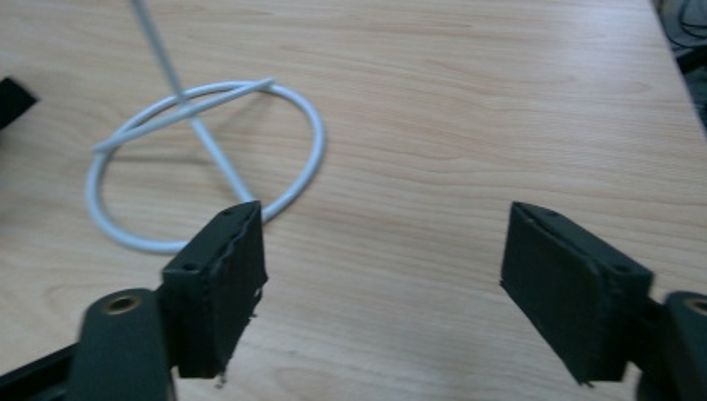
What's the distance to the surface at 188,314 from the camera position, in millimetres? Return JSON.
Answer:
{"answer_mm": 65}
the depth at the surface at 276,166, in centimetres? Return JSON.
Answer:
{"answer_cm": 20.5}
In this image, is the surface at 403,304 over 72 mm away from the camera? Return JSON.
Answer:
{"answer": true}
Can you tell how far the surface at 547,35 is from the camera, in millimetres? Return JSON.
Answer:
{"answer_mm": 271}
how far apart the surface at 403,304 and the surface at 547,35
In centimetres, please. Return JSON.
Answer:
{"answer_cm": 24.1}
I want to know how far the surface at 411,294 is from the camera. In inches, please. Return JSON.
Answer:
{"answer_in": 6.0}
